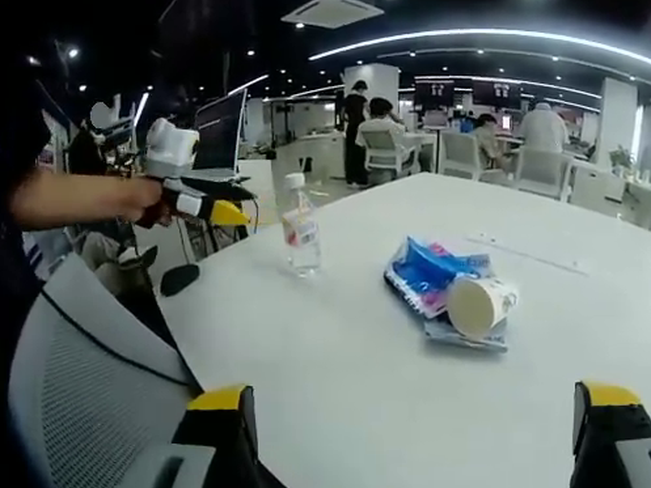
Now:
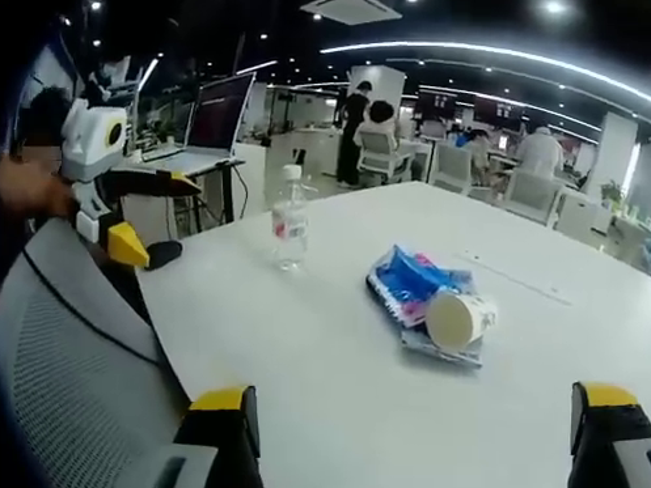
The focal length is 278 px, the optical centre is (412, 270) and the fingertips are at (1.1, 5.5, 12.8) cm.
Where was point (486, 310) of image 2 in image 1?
[506, 292]
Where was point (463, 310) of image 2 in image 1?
[482, 295]
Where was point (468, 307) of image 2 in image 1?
[487, 291]
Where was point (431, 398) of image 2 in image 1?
[458, 387]
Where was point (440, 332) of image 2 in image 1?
[462, 320]
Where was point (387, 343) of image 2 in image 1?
[409, 336]
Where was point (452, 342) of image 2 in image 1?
[475, 328]
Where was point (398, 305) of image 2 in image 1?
[418, 297]
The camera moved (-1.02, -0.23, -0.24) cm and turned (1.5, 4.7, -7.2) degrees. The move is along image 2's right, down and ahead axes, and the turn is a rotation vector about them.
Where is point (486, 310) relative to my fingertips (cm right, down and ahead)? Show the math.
Same point in image 1: (506, 292)
Lens distortion: small
With the camera's turn undone = (506, 292) rotated by (-1.5, -4.7, 7.2) degrees = (478, 309)
Shift in x = 478 − 486 = -8 px, too small to triangulate
Depth ≈ 34.1 cm
Right of the camera ≈ 9.5 cm
Down from the camera ≈ 5.1 cm
Offset = (right, down, depth) − fingertips = (9.5, 5.1, 34.1) − (1.1, 5.5, 12.8) = (8.4, -0.4, 21.3) cm
Between the fingers? no
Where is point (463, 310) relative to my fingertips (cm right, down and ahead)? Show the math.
Same point in image 1: (482, 295)
Lens distortion: too large to triangulate
Depth ≈ 31.5 cm
Right of the camera ≈ 5.9 cm
Down from the camera ≈ 4.7 cm
Offset = (right, down, depth) − fingertips = (5.9, 4.7, 31.5) − (1.1, 5.5, 12.8) = (4.8, -0.8, 18.7) cm
Between the fingers? no
